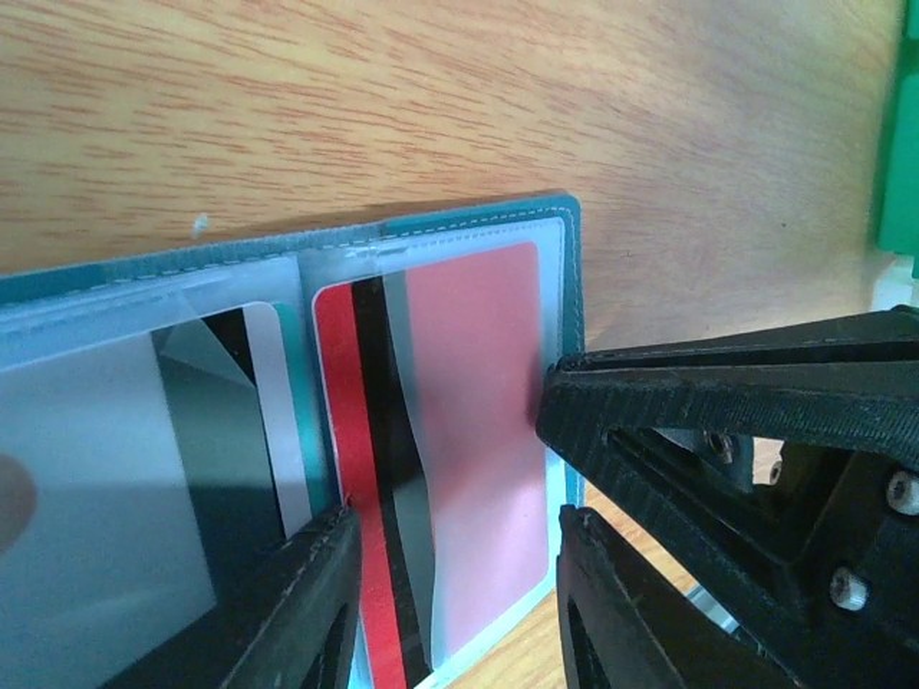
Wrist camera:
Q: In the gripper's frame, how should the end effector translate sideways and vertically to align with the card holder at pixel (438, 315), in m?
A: left 0.004 m; up 0.028 m
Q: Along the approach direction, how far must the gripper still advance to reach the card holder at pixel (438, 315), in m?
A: 0.030 m
